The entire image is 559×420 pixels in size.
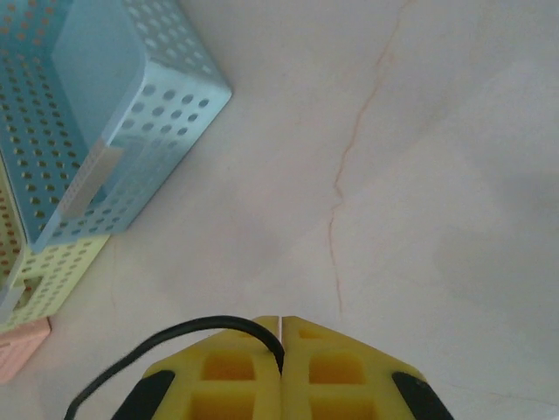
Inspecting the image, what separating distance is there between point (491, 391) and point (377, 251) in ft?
0.284

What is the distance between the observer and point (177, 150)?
27.4 cm

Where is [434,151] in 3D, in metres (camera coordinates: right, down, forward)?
(0.082, -0.030, 0.179)

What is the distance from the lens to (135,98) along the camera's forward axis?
0.196 metres

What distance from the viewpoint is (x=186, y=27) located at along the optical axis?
260mm

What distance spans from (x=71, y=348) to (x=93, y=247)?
168mm

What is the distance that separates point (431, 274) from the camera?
182 millimetres

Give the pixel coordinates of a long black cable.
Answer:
(201, 324)

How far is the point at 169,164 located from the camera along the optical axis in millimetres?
285

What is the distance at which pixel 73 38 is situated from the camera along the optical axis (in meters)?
0.393

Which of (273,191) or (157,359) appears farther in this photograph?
(157,359)

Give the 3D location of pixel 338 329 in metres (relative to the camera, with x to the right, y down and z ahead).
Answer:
(0.038, 0.075, 0.214)

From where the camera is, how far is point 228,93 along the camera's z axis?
253mm

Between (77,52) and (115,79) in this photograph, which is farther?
(77,52)

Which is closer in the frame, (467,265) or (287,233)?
(467,265)

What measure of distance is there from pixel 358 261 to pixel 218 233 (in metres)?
0.117

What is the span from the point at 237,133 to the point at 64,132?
0.239 m

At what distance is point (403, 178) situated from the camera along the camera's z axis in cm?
18.9
